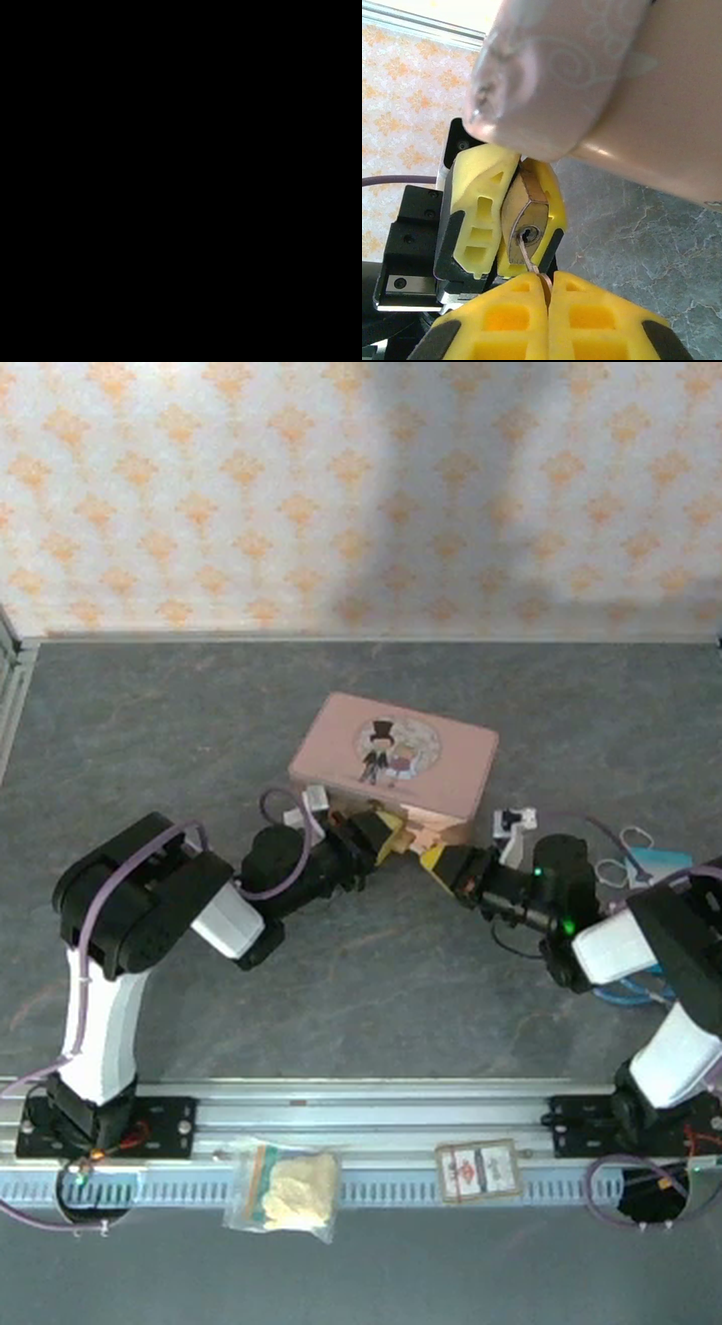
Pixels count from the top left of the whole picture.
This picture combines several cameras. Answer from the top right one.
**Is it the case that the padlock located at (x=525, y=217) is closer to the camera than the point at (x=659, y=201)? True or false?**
True

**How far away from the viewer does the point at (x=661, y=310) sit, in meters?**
Roughly 0.158 m

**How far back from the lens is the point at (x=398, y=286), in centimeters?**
Roughly 15.4 cm

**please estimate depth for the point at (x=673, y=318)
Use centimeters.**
Roughly 14.9 cm

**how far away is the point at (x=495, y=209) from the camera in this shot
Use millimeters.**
Roughly 127 mm

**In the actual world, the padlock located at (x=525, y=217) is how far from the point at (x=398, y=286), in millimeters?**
Roughly 89 mm

